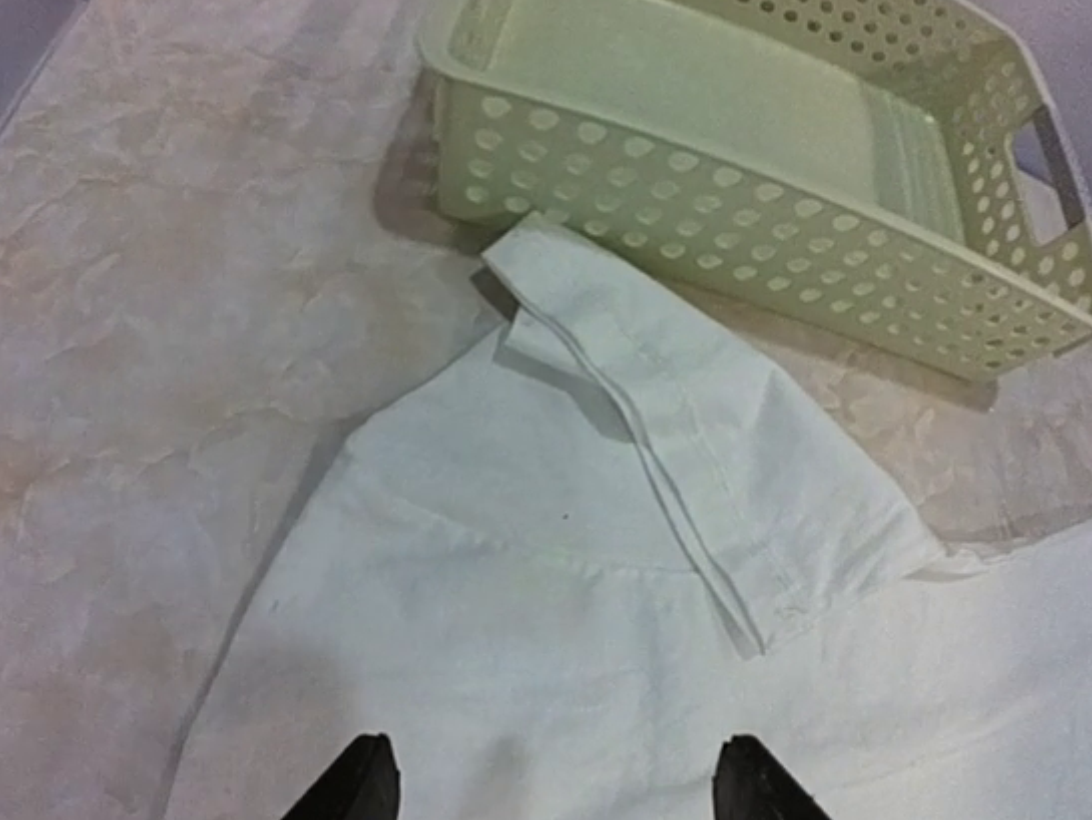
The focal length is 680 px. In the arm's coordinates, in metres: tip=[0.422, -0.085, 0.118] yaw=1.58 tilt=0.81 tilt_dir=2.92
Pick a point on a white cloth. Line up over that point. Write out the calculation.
White cloth: at (525, 572)
Spot straight below the gripper: (472, 715)
Error right in the image: about 0.016 m
Error up in the image: about 0.046 m
Image right, in the arm's axes = (cos(yaw), sin(yaw)) = (cos(1.58), sin(1.58)) = (-0.009, 1.000)
Image up, in the arm's axes = (-sin(yaw), cos(yaw)) = (-1.000, -0.009)
Move = error right * image right + error up * image up = 0.016 * (-0.009, 1.000) + 0.046 * (-1.000, -0.009) = (-0.046, 0.016) m
Goal = tip + move = (0.422, -0.085) + (-0.046, 0.016) = (0.376, -0.069) m
Distance to move = sqrt((-0.046)^2 + 0.016^2) = 0.049 m
Lined up already (within 0.02 m)? 0.049 >= 0.02, so no
